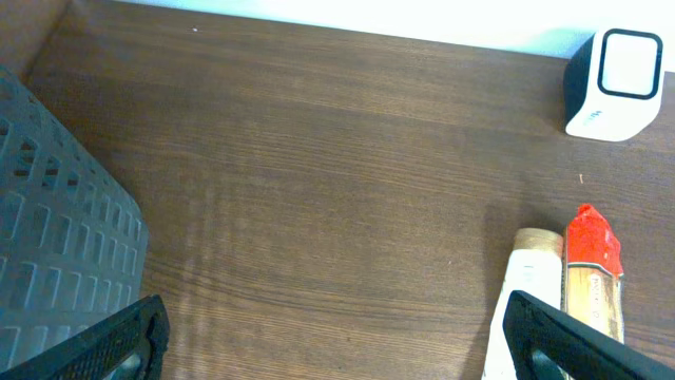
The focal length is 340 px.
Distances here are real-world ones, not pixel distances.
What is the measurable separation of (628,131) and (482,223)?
240 mm

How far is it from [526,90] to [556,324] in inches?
20.53

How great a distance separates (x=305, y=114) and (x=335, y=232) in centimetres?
17.5

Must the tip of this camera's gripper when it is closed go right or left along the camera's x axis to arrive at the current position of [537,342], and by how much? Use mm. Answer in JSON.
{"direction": "right", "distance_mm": 47}

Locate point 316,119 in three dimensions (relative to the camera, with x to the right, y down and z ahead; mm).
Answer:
(-31, -99, 477)

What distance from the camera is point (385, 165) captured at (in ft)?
1.49

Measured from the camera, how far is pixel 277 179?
17.41 inches

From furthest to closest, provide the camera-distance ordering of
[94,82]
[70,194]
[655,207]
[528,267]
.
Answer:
[94,82], [655,207], [528,267], [70,194]

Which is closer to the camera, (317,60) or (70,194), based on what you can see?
(70,194)

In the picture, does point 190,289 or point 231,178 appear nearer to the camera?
point 190,289

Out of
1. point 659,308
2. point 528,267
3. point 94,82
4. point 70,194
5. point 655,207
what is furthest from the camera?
point 94,82

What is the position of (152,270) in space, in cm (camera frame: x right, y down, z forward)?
(-21.7, 9.3, 39.5)

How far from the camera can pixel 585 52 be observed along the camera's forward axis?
45.7cm

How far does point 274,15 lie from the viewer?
1.772 ft

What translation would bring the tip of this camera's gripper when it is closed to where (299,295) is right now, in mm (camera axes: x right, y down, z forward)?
(-45, 84, 294)

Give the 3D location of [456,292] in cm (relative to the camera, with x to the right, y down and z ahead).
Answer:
(13.5, 11.8, 39.5)

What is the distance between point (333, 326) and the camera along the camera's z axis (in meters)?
0.38

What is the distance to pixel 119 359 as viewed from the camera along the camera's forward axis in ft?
0.25

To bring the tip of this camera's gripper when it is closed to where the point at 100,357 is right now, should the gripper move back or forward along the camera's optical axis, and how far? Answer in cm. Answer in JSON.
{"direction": "back", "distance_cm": 2.4}

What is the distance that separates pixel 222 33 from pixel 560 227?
21.87 inches

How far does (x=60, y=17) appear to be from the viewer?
0.54 meters

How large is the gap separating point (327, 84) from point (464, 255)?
0.30m

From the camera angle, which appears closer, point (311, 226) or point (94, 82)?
point (311, 226)

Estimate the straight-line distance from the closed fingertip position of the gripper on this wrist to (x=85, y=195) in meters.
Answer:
0.28

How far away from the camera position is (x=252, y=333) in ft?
1.23

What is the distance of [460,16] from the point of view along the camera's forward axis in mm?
495

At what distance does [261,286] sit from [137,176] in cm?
21.8
